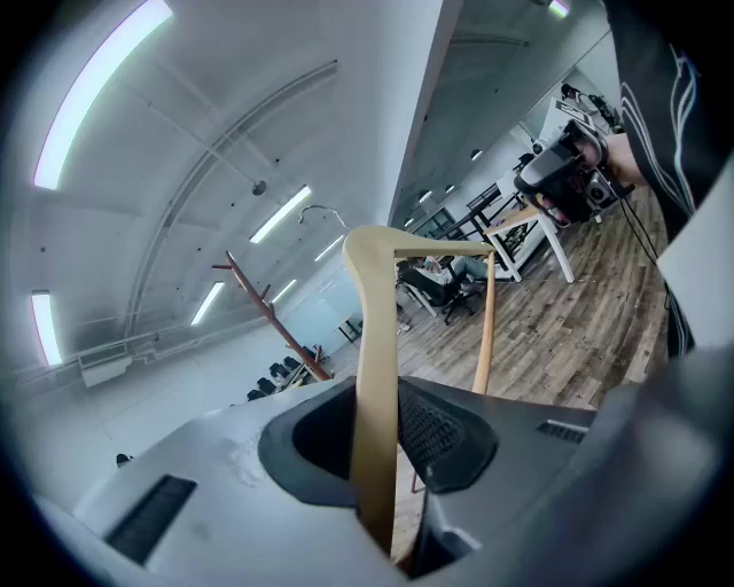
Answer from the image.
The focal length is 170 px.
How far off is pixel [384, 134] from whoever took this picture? 1.92m
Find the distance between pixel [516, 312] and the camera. 1.40m
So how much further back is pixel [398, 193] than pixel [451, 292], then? 1.07m
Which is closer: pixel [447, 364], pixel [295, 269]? Pixel [447, 364]
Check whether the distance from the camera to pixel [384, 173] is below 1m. No
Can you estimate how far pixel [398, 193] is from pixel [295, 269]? 4.43m
